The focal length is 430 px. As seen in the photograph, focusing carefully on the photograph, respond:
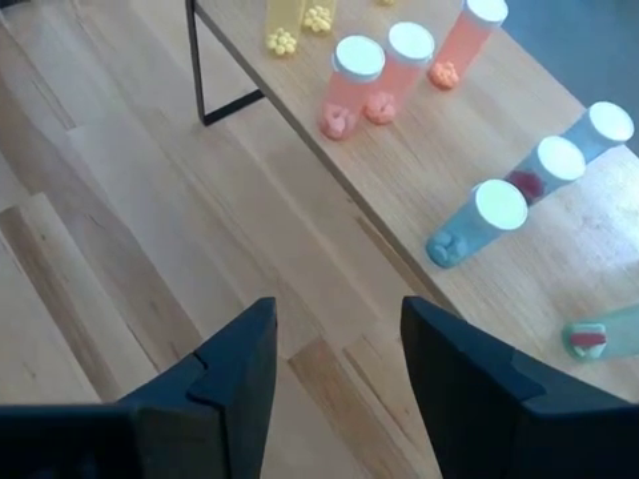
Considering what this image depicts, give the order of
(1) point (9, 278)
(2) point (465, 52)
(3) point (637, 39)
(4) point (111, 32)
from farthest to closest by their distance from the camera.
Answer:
(3) point (637, 39)
(4) point (111, 32)
(1) point (9, 278)
(2) point (465, 52)

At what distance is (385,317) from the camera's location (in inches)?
15.48

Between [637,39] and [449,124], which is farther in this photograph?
[637,39]

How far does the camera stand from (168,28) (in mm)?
468

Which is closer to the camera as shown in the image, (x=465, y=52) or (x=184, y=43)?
(x=465, y=52)

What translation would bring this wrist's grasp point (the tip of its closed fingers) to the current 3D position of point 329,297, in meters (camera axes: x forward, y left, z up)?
(0.280, -0.002, -0.034)

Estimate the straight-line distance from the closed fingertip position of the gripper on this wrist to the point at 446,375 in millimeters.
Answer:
34

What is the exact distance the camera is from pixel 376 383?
36.9 cm

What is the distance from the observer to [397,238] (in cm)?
25.7

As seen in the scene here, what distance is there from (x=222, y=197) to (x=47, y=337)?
0.610ft

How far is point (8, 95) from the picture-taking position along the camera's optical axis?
1.321 ft

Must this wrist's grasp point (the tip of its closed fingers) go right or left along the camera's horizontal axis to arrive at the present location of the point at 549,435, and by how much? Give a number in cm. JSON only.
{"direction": "right", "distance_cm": 2.1}

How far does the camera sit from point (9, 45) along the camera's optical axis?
16.64 inches

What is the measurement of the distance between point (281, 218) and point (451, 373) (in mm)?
339

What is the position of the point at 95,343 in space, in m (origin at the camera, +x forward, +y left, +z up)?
(0.337, 0.179, -0.083)

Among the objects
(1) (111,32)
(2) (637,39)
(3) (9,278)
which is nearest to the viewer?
(3) (9,278)

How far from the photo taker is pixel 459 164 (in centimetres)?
28.7

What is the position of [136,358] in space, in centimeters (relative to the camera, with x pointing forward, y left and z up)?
(33.9, 14.6, -9.5)

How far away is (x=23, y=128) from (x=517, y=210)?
42.6 cm

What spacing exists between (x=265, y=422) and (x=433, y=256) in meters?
0.183

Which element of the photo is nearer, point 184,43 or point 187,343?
point 187,343

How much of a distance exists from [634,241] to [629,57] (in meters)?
2.196

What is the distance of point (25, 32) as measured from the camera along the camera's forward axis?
0.432m

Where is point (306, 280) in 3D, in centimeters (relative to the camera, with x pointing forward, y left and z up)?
(39.2, 1.2, -3.7)

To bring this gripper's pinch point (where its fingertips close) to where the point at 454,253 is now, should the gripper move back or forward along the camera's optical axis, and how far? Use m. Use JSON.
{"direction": "forward", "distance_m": 0.132}

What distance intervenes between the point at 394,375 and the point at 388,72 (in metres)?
0.250

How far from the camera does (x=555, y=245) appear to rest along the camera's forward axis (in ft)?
0.905
